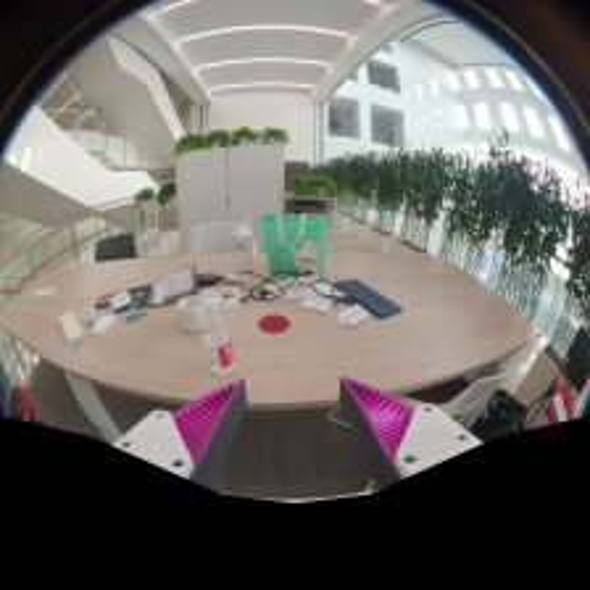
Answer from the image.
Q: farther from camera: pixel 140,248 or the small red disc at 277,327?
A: Pixel 140,248 is the farther one.
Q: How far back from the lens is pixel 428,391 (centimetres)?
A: Roughly 46 centimetres.
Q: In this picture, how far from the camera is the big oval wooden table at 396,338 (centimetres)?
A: 60 centimetres from the camera.
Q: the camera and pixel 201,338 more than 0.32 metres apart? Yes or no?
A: Yes
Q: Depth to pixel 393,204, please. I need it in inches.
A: The depth is 123 inches.
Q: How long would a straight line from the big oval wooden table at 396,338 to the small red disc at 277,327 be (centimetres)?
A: Somewhere around 34 centimetres.
